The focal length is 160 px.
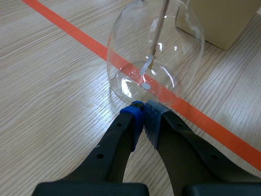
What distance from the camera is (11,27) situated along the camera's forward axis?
0.792 feet

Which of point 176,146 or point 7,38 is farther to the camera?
point 7,38

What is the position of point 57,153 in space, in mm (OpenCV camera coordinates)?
(-70, 49, 149)

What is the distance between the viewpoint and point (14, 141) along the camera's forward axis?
0.15 meters

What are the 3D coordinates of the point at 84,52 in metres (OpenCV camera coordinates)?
(-0.066, -0.069, 0.224)

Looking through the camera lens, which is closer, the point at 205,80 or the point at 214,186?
the point at 214,186

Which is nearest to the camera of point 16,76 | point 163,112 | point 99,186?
point 99,186

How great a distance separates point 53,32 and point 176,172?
0.26 m

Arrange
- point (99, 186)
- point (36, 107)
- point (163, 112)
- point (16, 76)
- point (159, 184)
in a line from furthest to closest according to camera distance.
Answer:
point (16, 76) → point (36, 107) → point (159, 184) → point (163, 112) → point (99, 186)

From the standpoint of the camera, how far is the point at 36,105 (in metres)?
0.17

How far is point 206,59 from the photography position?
240 millimetres

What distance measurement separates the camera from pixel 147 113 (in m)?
0.12

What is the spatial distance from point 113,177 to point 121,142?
0.02m

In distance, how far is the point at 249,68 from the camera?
0.777ft

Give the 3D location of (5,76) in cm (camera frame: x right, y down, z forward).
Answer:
(-15.2, -2.9, 19.0)

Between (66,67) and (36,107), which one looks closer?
(36,107)

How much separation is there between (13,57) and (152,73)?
0.18m

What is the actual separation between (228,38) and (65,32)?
0.25 meters

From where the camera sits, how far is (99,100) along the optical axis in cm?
18.4

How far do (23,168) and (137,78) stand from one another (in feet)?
0.48

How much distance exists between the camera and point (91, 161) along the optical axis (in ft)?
0.21

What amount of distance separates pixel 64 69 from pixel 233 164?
20.0 cm

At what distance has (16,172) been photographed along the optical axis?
13.7cm
